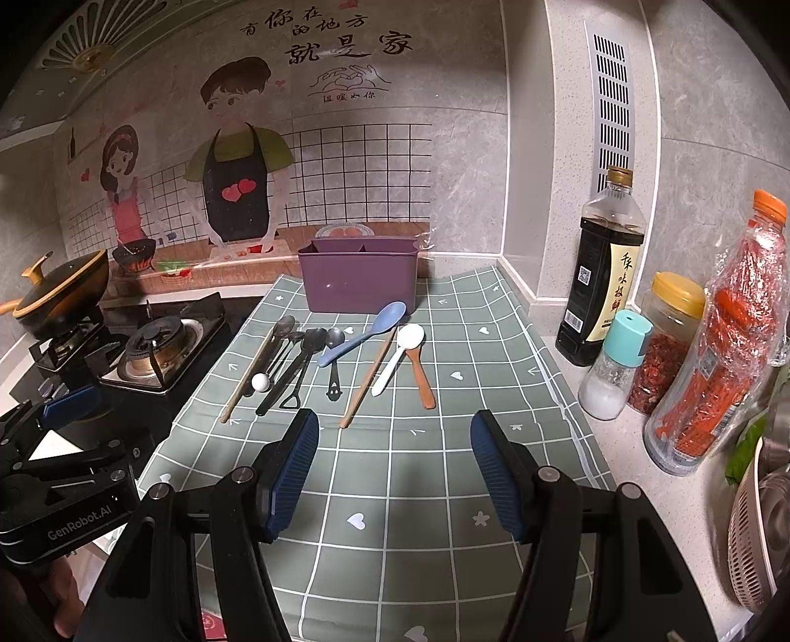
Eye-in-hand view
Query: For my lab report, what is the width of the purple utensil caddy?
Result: Close to 18 cm.
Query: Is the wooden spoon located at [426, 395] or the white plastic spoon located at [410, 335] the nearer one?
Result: That's the wooden spoon.
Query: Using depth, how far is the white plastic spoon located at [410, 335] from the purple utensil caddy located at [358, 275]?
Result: ~13 cm
